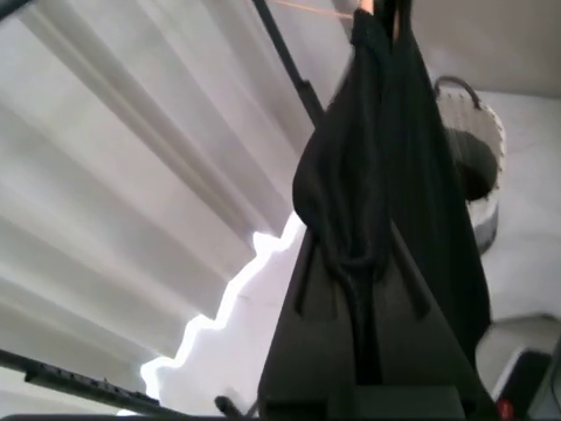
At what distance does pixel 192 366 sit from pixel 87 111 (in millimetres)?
859

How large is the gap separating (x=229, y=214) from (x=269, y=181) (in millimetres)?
176

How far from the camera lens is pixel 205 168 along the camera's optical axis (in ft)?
3.79

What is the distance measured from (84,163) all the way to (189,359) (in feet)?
2.43

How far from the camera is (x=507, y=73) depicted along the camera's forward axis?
56.56 inches

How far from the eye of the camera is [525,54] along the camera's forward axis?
4.422 ft

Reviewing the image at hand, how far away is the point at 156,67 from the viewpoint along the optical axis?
95.5 centimetres

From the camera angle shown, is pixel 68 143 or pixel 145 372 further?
pixel 145 372

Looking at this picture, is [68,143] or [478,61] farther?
[478,61]

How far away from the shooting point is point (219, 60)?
104.6cm

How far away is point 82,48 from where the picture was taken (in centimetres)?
84.7

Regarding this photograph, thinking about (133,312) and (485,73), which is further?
(485,73)

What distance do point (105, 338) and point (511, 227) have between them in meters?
1.29

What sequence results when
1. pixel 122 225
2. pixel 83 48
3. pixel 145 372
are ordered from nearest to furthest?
pixel 83 48 → pixel 122 225 → pixel 145 372

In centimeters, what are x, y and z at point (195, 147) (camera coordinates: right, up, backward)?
(-24.1, 17.8, -110.9)

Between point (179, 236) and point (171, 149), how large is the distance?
27.8 cm

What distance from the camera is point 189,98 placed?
3.413 ft

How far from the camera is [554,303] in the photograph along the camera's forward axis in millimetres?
954

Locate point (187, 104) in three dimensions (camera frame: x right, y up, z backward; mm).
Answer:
(-248, 284, -1042)

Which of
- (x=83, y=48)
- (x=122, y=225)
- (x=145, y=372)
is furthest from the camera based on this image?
(x=145, y=372)

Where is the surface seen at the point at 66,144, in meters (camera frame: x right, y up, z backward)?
(-0.483, 0.149, -0.896)

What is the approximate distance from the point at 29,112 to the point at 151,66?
0.919 feet

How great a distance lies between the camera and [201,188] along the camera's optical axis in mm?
1175
